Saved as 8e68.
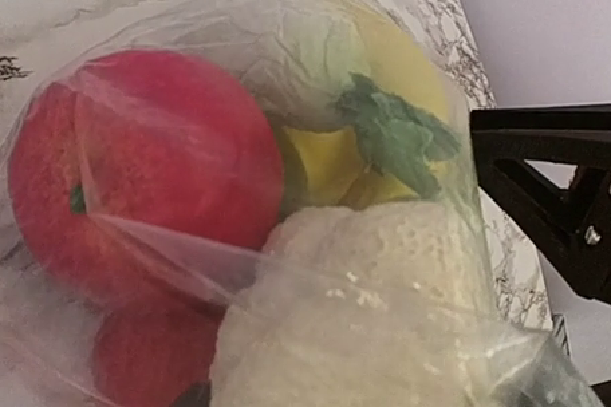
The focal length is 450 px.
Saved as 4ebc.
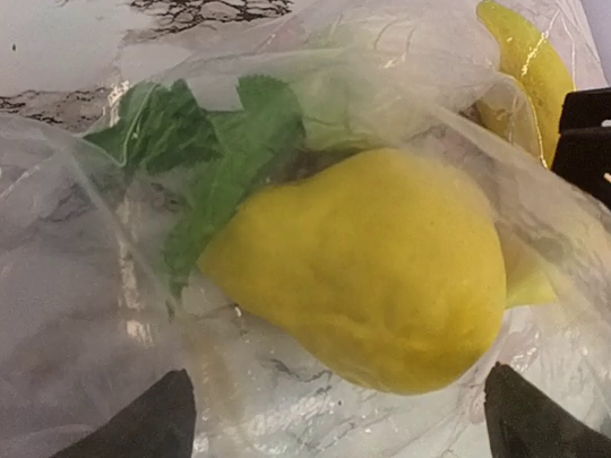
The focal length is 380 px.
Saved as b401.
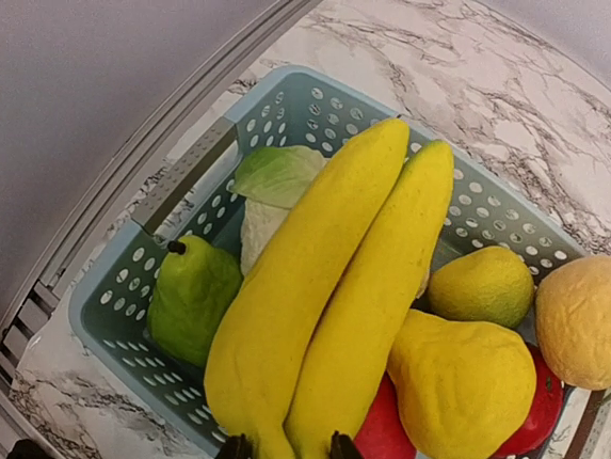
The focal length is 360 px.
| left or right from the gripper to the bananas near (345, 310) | Right. |
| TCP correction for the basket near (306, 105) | Right by 1.2 cm; up by 9.1 cm. |
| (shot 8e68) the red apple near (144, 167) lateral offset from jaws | Left by 6.6 cm. |
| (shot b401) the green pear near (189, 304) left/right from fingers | Left by 4.9 cm. |
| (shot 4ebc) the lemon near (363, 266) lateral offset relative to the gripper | Right by 0.5 cm. |
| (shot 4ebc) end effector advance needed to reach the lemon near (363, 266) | 0.8 cm. |
